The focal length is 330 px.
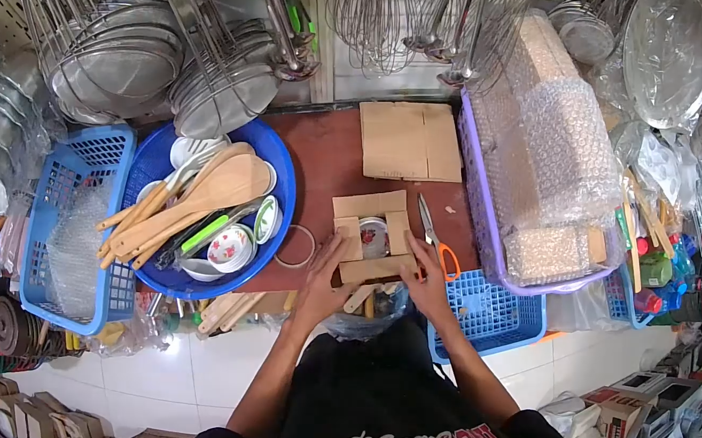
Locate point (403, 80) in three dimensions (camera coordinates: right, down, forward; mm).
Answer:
(125, -326, 721)

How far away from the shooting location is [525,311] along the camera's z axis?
1025 millimetres

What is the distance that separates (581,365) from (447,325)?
234.2 centimetres

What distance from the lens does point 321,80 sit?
2.060ft

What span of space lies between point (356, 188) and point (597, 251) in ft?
1.662

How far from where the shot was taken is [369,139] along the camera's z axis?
0.649 m

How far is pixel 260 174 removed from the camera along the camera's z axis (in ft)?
1.994

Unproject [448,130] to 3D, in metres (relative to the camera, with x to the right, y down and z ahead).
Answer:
(0.210, -0.189, 0.669)

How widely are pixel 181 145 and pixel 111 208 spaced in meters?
0.189

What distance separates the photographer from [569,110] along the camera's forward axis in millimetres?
338

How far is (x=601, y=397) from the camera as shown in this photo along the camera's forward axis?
1158mm

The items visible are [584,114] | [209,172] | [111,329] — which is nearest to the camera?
[584,114]

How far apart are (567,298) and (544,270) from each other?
0.662 m

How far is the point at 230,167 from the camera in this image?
1.852 ft

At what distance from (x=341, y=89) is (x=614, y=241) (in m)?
0.703

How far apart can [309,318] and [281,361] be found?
83 millimetres

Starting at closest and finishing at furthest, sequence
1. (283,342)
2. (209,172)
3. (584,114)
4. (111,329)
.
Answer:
(584,114), (283,342), (209,172), (111,329)

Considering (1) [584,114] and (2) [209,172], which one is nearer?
(1) [584,114]

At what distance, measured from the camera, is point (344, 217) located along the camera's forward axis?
0.568 metres

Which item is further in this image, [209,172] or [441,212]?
[441,212]

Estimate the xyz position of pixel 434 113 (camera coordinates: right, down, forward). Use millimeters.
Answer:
(183, -230, 678)

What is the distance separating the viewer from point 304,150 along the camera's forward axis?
68.6cm

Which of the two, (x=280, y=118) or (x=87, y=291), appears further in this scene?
(x=280, y=118)
